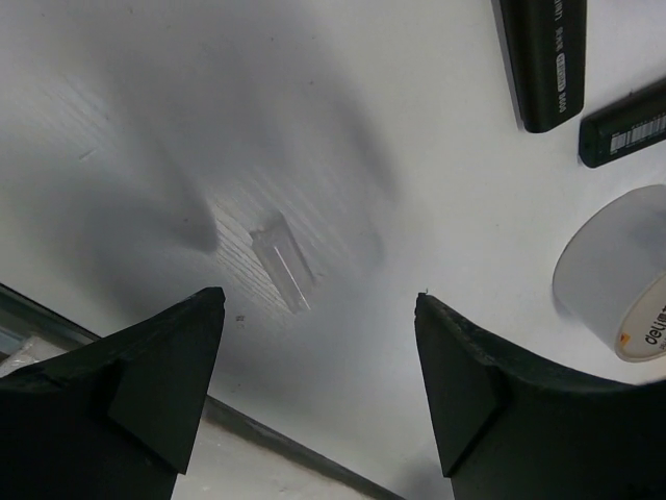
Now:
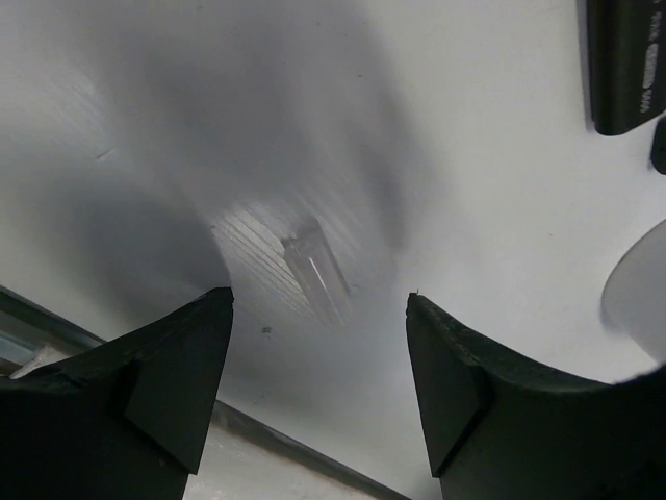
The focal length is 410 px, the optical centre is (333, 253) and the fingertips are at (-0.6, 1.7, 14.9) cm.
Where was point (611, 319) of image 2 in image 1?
[563, 305]
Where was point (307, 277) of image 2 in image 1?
[274, 266]
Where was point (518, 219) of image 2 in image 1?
[467, 212]
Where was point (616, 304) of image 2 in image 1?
[566, 291]
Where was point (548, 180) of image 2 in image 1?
[490, 175]
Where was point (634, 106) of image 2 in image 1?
[554, 107]
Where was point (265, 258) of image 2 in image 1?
[236, 249]
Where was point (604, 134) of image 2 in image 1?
[532, 132]
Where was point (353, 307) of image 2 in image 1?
[319, 295]
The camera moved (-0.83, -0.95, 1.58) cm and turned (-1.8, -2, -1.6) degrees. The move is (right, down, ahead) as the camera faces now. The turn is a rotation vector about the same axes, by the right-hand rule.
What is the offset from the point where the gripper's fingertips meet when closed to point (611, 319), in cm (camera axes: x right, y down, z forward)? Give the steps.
In image 1: (563, 305)
Lens distortion: small
Corrected for the turn = (563, 305) rotated by (1.8, 2, 1.6) degrees = (580, 300)
Parallax in x = 580 - 611 = -31 px
Pixels from centre = 580 - 333 = 247 px
Depth = (focal length × move right - pixels from centre × move ahead) / parallax = (410 × (-0.83) - 247 × 1.58) / (-31) = (-340.3 - 390.26) / (-31) = -730.56 / (-31) = 23.6 cm
Right of the camera ≈ 16.3 cm
Down from the camera ≈ 3.8 cm
From the fingertips = (right, down, depth) - fingertips = (16.3, 3.8, 23.6) - (-0.6, 1.7, 14.9) = (16.9, 2.1, 8.7) cm
Between the fingers? no
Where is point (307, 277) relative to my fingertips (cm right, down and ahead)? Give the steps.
In image 1: (274, 266)
Lens distortion: small
Corrected for the turn = (274, 266) rotated by (1.8, 2, 1.6) degrees = (288, 252)
Parallax in y = 252 - 277 = -25 px
Pixels from centre = 252 - 253 = -1 px
Depth = (focal length × move down - pixels from centre × move ahead) / parallax = (410 × (-0.95) - (-1) × 1.58) / (-25) = (-389.5 - (-1.58)) / (-25) = -387.92 / (-25) = 15.5 cm
Right of the camera = (x - centre x) × depth / focal length = (307 - 333) × 15.5 / 410 = -1.0 cm
Down from the camera = (y - centre y) × depth / focal length = (277 - 253) × 15.5 / 410 = 0.9 cm
From the fingertips = (right, down, depth) - fingertips = (-1.0, 0.9, 15.5) - (-0.6, 1.7, 14.9) = (-0.4, -0.8, 0.6) cm
Between the fingers? maybe
